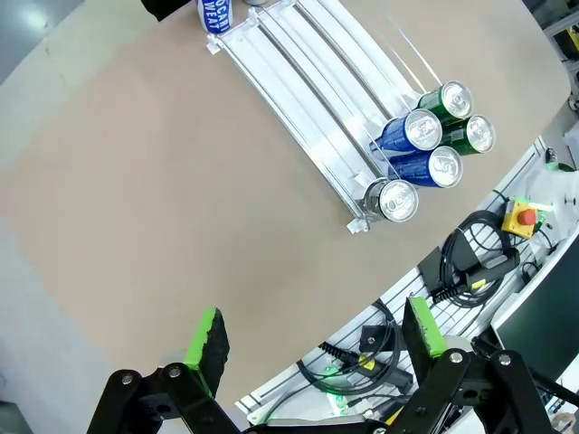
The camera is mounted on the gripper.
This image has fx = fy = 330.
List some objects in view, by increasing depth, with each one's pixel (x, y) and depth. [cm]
- blue soda can: [420, 130]; 36.3 cm
- green soda can: [451, 102]; 36.5 cm
- blue soda can: [441, 167]; 37.0 cm
- green soda can: [474, 135]; 37.1 cm
- silver soda can: [396, 201]; 38.4 cm
- black monitor: [544, 329]; 67.6 cm

